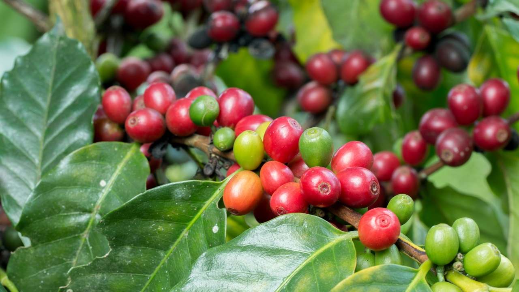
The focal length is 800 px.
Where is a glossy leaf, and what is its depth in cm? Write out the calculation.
Pixel: (155, 238)
Edges: (63, 289), (227, 180)
Size in pixels = √((227 − 63)² + (289 − 180)²) = 197 px
Physical size ≈ 6.8 cm
Depth = focal length × physical size / size in pixels = 800 × 6.8 / 197 = 27.6 cm
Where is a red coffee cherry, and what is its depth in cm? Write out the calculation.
Pixel: (282, 139)
Edges: (277, 160), (287, 116)
Size in pixels = √((287 − 277)² + (160 − 116)²) = 45 px
Physical size ≈ 1.6 cm
Depth = focal length × physical size / size in pixels = 800 × 1.6 / 45 = 28.4 cm
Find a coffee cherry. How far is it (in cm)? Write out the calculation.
Pixel: (243, 192)
Edges: (232, 213), (253, 172)
Size in pixels = √((253 − 232)² + (213 − 172)²) = 46 px
Physical size ≈ 1.6 cm
Depth = focal length × physical size / size in pixels = 800 × 1.6 / 46 = 27.8 cm
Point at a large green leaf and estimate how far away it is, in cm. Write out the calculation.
Pixel: (277, 258)
Edges: (172, 290), (354, 246)
Size in pixels = √((354 − 172)² + (290 − 246)²) = 187 px
Physical size ≈ 6.0 cm
Depth = focal length × physical size / size in pixels = 800 × 6.0 / 187 = 25.7 cm
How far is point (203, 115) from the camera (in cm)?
29.5
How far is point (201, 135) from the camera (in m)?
0.317
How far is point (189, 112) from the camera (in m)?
0.299
